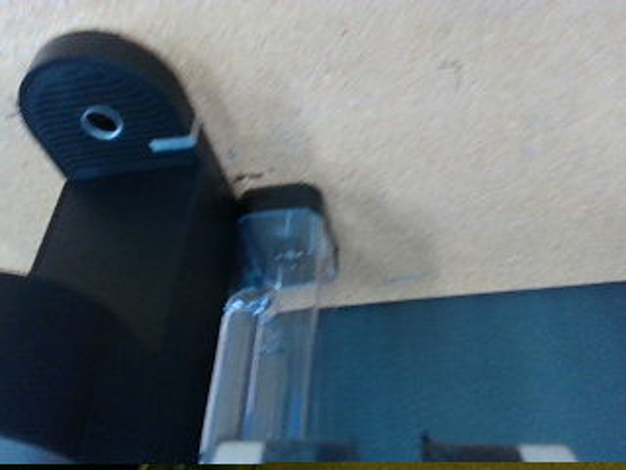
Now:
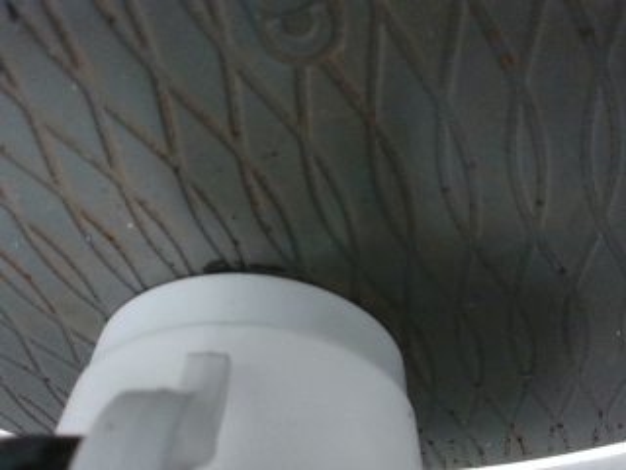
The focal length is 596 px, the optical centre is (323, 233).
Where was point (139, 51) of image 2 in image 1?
out of view
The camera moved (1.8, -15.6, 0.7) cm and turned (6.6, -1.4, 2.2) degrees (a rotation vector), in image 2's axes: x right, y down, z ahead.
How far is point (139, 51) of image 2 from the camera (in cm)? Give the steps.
Same point in image 1: out of view, so can't triangulate
Estimated depth: about 7.7 cm
